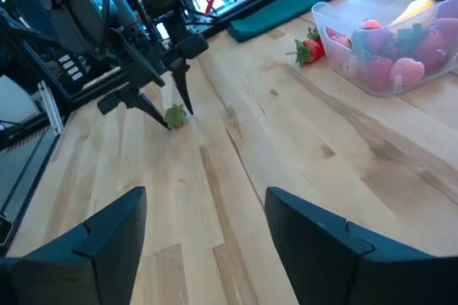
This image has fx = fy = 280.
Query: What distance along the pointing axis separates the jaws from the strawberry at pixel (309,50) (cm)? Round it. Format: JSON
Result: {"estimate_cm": 32}
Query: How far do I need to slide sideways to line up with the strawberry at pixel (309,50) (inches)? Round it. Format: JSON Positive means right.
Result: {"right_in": 6}
